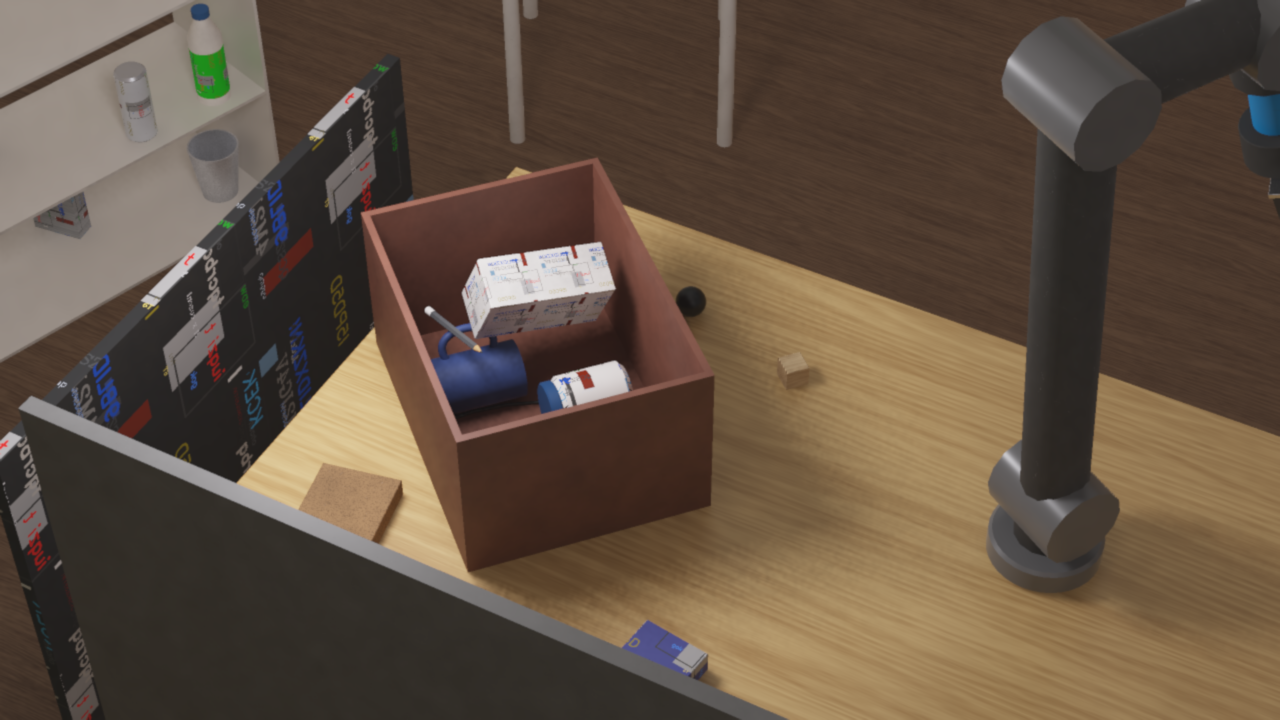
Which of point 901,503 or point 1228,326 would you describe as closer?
point 901,503

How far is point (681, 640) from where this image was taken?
2.54m

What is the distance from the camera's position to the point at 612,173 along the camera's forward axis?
4.16 m

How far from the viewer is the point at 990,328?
3869 mm

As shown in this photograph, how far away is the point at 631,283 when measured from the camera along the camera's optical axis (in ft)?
9.13

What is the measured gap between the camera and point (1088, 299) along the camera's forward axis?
230.8cm

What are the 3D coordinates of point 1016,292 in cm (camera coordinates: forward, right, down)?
(393.1, 64.4, -11.5)

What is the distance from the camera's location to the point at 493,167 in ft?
13.67

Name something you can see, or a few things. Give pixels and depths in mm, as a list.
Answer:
- block (793, 370): 2833 mm
- pencil (452, 330): 2766 mm

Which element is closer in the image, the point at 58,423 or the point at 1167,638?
the point at 58,423

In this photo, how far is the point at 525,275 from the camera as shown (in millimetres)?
2728

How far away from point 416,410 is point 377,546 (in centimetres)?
55.4

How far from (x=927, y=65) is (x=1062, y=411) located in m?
2.04

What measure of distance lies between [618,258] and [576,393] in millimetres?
189

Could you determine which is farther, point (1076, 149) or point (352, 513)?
point (352, 513)

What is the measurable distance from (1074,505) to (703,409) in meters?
0.42

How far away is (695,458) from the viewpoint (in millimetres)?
2648

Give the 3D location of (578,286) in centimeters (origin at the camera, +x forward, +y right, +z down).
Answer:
(274.2, -7.3, -8.8)
